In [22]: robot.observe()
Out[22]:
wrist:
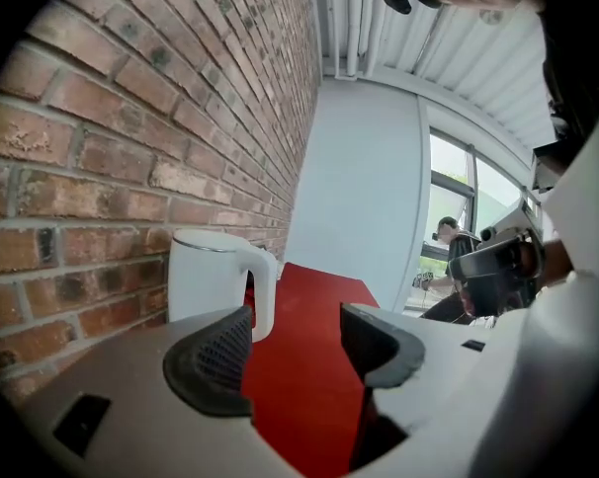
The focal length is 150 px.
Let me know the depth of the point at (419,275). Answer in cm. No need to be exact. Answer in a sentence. In this image, the depth of the point at (419,275) is roughly 142 cm.
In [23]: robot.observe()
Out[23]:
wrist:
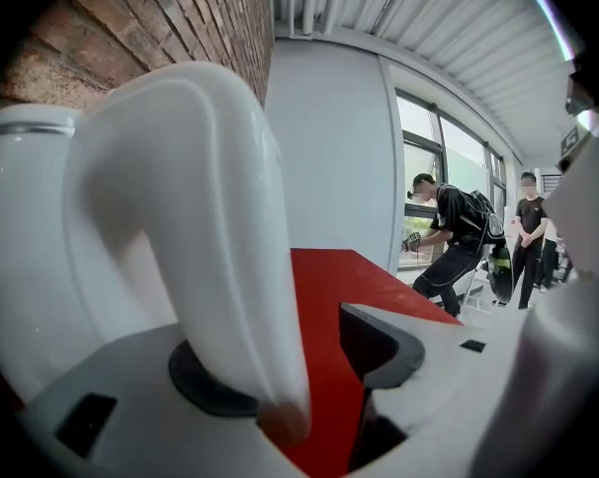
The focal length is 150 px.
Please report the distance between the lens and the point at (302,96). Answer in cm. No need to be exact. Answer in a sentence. The z-distance from the camera to the point at (302,96) is 88 cm.
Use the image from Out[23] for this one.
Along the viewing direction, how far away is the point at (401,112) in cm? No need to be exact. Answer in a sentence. The image puts the point at (401,112) at a depth of 121 cm.
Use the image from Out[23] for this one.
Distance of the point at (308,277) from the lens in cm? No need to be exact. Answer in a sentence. The camera is separated from the point at (308,277) by 53 cm.
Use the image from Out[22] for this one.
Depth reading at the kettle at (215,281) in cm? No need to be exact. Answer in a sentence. From the lens, the kettle at (215,281) is about 19 cm away.
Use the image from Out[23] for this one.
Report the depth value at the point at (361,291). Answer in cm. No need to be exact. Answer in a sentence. Measured from the camera, the point at (361,291) is 43 cm away.
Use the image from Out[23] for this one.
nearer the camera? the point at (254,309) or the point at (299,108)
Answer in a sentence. Comparing the point at (254,309) and the point at (299,108), the smaller distance from the camera belongs to the point at (254,309).
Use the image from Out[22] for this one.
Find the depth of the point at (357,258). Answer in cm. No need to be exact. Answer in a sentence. Along the camera's viewing axis, the point at (357,258) is 116 cm out.
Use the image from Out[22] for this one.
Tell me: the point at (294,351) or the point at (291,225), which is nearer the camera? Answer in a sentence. Between the point at (294,351) and the point at (291,225), the lens is nearest to the point at (294,351).
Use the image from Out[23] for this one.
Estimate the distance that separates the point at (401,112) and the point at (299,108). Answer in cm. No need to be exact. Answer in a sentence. As the crow flies, the point at (401,112) to the point at (299,108) is 131 cm.
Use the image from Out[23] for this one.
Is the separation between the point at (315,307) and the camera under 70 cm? Yes
